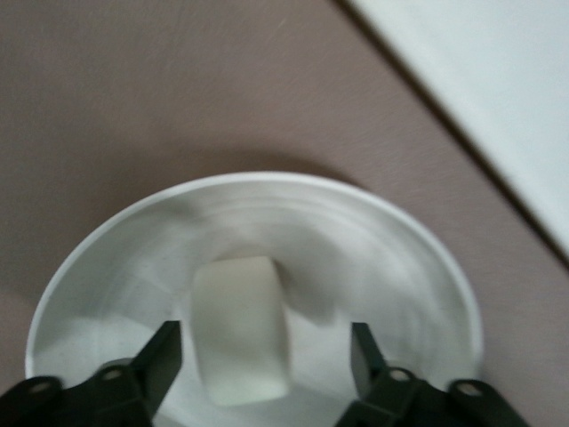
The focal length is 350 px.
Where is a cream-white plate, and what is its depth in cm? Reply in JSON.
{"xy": [108, 245], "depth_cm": 14.5}
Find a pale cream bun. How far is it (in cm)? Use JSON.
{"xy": [241, 330], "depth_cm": 13.9}
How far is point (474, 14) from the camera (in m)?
0.12
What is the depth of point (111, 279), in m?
0.15
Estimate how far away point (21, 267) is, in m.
0.15
